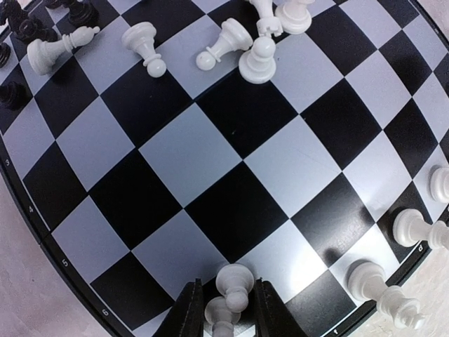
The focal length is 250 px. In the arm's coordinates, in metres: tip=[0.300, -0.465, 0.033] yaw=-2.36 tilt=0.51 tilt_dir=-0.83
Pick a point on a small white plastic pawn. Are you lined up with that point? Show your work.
Small white plastic pawn: at (235, 281)
Going straight down, the gripper lands at: (228, 291)
Error right in the picture ≈ 0.004 m
Error up in the picture ≈ 0.006 m
Picture right, in the arm's axes = (cos(yaw), sin(yaw)) = (cos(-2.36), sin(-2.36)) = (-0.710, -0.704)
Picture up, in the arm's axes = (-sin(yaw), cos(yaw)) = (0.704, -0.710)
Move = error right * picture right + error up * picture up = 0.004 * (-0.710, -0.704) + 0.006 * (0.704, -0.710) = (0.001, -0.007) m
Goal = tip + move = (0.300, -0.465) + (0.001, -0.007) = (0.301, -0.472) m
Length of the move = sqrt(0.001^2 + (-0.007)^2) = 0.007 m
Lined up (within 0.02 m)? 0.007 < 0.02, so yes
